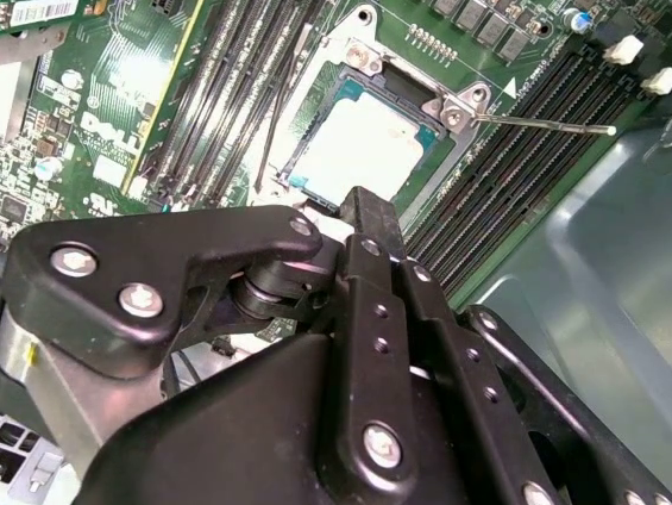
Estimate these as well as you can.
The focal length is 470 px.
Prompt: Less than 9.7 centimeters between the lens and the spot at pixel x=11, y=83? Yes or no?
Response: no

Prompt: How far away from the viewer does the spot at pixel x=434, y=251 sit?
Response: 23.3 centimeters

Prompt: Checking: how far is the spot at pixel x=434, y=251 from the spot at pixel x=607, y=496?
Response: 15.5 centimeters

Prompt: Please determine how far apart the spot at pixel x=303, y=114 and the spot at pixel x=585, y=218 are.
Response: 13.1 centimeters

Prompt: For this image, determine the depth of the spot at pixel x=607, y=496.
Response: 8.5 centimeters

